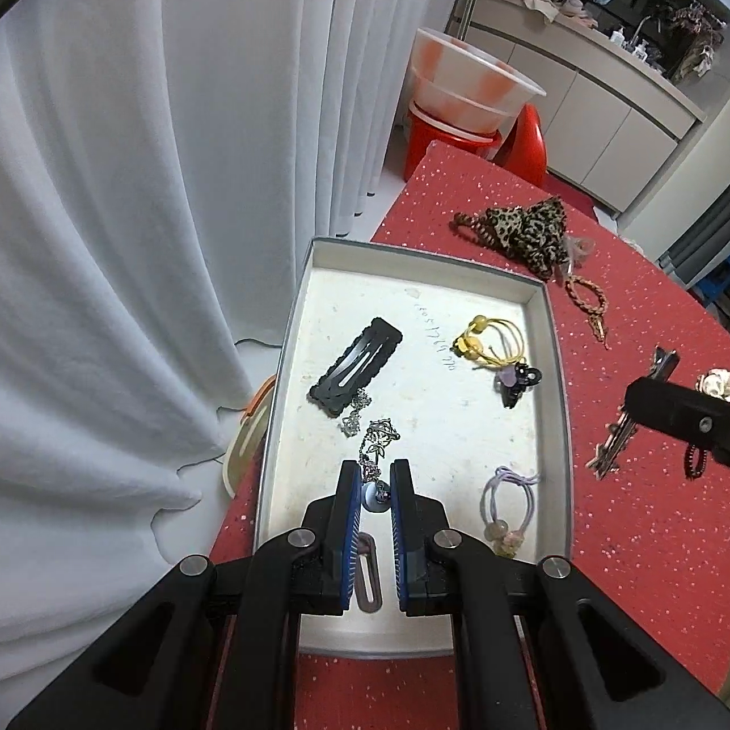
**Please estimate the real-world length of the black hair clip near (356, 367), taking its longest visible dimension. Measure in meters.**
0.082

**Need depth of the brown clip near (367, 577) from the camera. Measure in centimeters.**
20.4

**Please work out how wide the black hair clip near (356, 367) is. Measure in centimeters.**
2.8

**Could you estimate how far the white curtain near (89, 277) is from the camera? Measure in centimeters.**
21.4

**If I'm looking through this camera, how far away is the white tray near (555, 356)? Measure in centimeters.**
26.0

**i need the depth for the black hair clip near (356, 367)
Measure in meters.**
0.253

